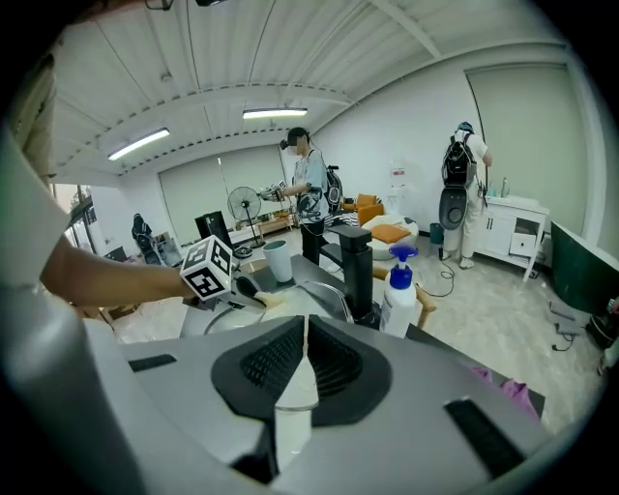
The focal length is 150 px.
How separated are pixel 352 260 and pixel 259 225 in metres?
3.938

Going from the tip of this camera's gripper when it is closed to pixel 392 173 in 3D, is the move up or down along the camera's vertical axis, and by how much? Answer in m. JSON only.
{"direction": "up", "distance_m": 1.237}

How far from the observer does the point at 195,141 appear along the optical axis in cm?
261.6

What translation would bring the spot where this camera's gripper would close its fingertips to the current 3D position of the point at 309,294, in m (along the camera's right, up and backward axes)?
(0.003, -0.085, -0.285)

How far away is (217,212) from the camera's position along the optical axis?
2.188 m

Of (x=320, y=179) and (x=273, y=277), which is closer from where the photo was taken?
(x=273, y=277)

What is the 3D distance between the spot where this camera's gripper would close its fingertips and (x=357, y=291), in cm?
17.7

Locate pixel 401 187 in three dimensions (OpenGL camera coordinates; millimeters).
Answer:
(1501, 954, -2104)

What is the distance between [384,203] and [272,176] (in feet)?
10.500

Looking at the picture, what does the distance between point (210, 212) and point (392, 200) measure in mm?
4402

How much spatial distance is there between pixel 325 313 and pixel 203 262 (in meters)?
0.267

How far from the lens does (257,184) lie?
3945 millimetres

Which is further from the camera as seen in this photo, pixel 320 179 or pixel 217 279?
pixel 320 179

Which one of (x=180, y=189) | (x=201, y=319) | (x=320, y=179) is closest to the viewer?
(x=201, y=319)

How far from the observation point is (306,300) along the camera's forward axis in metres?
0.374

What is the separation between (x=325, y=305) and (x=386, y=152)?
3.047 m

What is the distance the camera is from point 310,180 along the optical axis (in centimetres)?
116.1

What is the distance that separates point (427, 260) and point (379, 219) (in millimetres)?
996

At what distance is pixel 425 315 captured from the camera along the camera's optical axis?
36.3 cm

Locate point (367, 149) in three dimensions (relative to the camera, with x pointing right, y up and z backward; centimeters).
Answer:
(116.5, 199.2, -262.8)

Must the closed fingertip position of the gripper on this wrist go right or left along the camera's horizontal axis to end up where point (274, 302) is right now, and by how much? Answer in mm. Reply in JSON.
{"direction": "left", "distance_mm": 78}

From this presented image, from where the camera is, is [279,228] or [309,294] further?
[279,228]

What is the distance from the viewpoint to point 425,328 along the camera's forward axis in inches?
34.89

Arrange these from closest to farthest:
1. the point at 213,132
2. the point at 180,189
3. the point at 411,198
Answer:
the point at 411,198, the point at 213,132, the point at 180,189

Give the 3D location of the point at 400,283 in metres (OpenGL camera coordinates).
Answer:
(0.122, -0.053, -0.177)

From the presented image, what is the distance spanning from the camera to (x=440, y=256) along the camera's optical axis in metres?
1.542

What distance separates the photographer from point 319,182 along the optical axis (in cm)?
116.9
